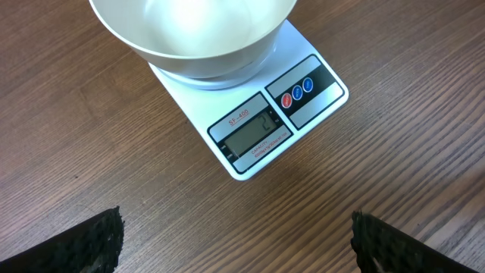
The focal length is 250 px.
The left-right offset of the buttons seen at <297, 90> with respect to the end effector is 5.7cm right.
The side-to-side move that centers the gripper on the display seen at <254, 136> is 1.2cm right.
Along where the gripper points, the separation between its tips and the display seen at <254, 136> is 14.7cm.
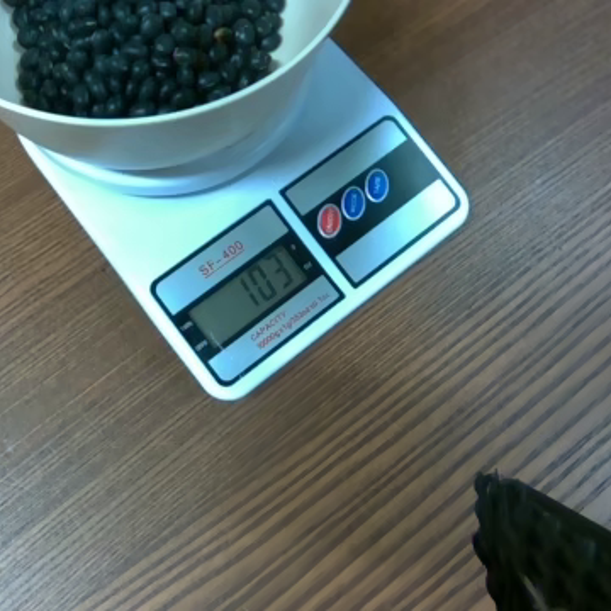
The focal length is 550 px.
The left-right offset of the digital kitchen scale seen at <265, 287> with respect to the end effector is 1.5cm right.
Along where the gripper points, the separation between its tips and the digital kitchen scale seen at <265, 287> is 15.1cm.
